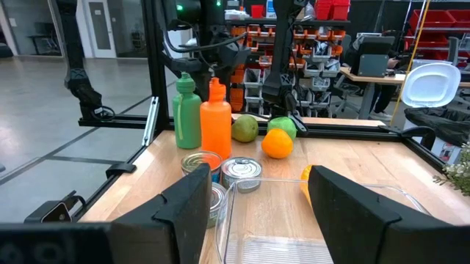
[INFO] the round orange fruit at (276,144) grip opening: 2.8 in
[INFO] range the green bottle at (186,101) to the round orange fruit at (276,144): 9.4 in
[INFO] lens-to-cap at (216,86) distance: 20.1 in
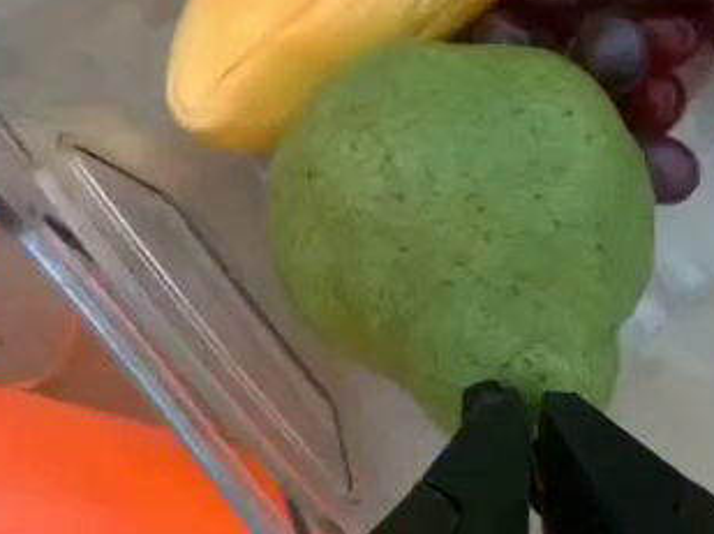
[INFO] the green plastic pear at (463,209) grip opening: 2.6 in
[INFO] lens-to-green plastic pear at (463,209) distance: 4.5 in
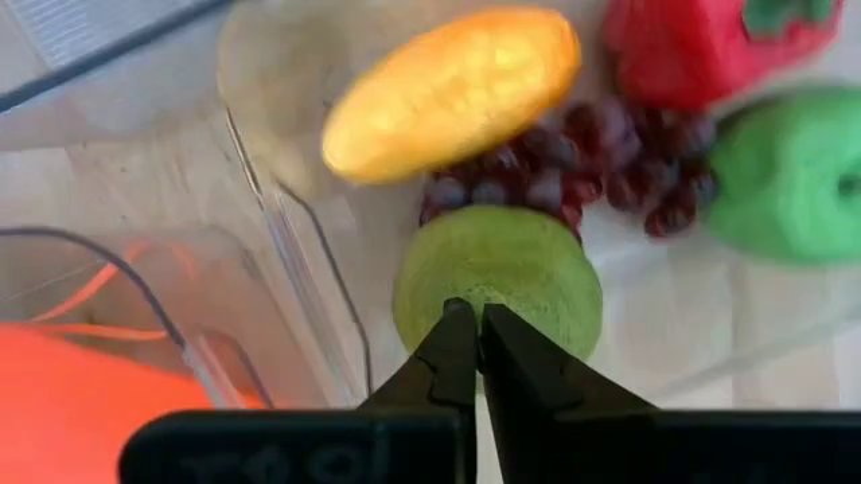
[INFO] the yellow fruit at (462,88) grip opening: 1.9 in
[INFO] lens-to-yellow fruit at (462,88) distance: 6.1 in
